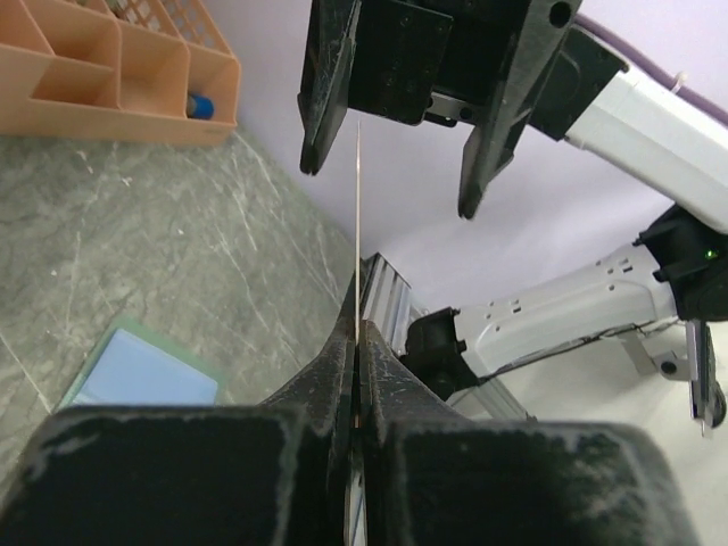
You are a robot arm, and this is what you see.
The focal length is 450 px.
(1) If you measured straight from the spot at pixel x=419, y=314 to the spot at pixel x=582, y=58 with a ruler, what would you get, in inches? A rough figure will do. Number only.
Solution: 22
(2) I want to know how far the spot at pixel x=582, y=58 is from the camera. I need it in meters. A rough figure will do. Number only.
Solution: 0.27
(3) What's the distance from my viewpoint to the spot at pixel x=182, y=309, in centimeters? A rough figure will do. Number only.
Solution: 40
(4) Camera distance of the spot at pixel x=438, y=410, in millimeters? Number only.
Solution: 78
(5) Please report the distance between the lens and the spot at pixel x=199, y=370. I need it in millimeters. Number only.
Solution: 384
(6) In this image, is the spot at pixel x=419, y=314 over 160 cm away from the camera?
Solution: No.
